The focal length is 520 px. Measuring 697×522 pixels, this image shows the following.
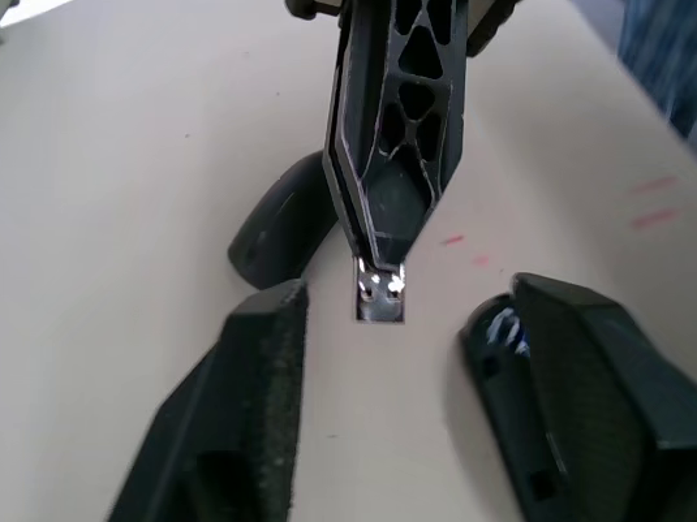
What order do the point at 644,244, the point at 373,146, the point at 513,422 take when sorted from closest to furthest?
1. the point at 373,146
2. the point at 513,422
3. the point at 644,244

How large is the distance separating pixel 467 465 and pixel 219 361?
6.47 inches

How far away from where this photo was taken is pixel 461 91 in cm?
12.2

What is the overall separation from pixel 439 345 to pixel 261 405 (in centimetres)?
18.1

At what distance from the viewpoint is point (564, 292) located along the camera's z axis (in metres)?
0.083

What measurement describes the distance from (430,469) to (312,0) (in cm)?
17.5

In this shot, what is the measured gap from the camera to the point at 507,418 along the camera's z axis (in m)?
0.190

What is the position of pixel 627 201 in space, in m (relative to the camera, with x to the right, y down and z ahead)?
(0.155, -0.033, 0.275)

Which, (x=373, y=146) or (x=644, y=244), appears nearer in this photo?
(x=373, y=146)

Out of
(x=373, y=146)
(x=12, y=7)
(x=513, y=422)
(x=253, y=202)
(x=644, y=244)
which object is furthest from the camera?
(x=12, y=7)

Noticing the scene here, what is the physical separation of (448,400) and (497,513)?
0.153ft

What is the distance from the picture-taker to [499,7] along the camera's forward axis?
138 mm

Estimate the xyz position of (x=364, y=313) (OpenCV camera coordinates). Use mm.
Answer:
(4, 12, 115)

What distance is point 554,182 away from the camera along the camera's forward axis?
0.951 ft

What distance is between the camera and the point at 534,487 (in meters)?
0.179

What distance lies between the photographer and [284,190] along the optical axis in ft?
0.926

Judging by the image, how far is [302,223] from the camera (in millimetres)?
276

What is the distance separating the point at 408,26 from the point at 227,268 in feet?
0.648

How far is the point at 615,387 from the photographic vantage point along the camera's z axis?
2.46 inches

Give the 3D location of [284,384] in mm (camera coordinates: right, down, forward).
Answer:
(-9, 18, 74)

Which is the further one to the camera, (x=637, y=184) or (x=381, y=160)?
(x=637, y=184)

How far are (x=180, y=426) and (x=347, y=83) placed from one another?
8.6 cm

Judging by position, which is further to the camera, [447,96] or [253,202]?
[253,202]
